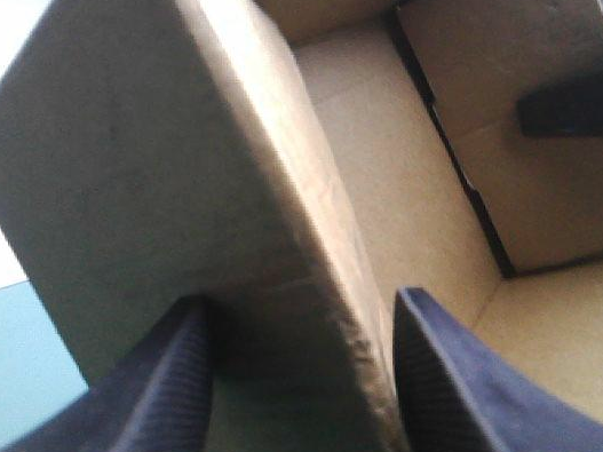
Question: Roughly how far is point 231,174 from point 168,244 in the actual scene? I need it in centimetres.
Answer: Around 2.4 cm.

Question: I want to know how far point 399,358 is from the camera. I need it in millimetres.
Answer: Somewhere near 113 mm.

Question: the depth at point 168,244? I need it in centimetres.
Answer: 11.5 cm or so.

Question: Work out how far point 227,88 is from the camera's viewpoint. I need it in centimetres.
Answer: It's 9.6 cm away.

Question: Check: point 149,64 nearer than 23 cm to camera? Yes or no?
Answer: yes

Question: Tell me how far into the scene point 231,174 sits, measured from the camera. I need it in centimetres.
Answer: Approximately 10.1 cm.

